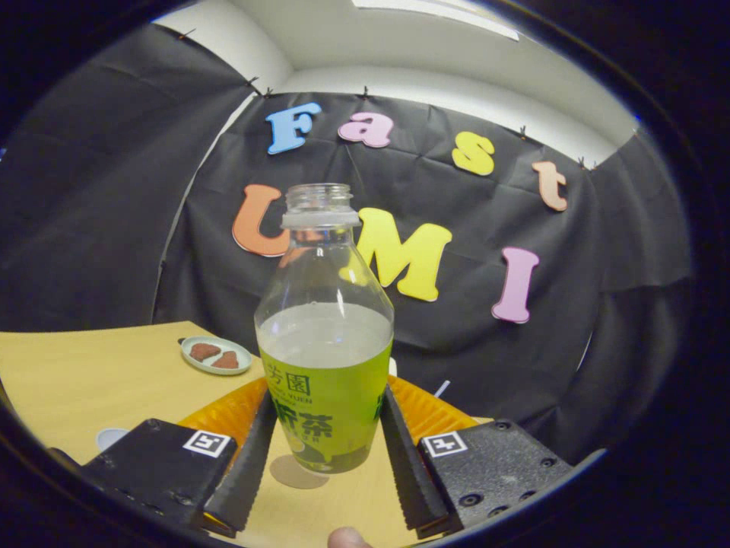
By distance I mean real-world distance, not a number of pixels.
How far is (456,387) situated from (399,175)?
94.3cm

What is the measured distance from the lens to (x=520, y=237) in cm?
82.2

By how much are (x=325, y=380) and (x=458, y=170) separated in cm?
106.9

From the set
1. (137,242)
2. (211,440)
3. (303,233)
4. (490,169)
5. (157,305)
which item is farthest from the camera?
(490,169)

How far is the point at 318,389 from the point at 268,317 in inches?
1.62

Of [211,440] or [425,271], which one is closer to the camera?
[211,440]

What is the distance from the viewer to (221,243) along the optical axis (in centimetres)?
80.2

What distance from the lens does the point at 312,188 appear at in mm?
96

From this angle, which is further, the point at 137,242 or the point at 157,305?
the point at 157,305

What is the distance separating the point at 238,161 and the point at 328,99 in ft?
2.132

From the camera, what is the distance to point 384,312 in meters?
0.107

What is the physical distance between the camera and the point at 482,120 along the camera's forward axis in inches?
36.91

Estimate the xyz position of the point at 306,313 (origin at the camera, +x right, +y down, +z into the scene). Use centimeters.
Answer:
(-2.3, 1.8, 9.3)

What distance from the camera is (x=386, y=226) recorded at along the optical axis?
87.9cm

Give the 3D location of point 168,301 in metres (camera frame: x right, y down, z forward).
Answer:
(-0.807, 0.126, 0.769)

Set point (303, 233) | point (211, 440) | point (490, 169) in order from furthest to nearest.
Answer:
point (490, 169)
point (303, 233)
point (211, 440)

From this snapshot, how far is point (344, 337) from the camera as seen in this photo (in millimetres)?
93

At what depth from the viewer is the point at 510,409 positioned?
0.667 meters

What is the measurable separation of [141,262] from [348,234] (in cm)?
102.5

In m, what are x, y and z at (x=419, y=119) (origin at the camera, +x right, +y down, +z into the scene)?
(0.304, -0.870, 0.958)

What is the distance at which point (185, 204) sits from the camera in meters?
0.808

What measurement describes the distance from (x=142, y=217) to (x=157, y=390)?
77.4cm

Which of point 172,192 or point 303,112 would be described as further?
point 303,112
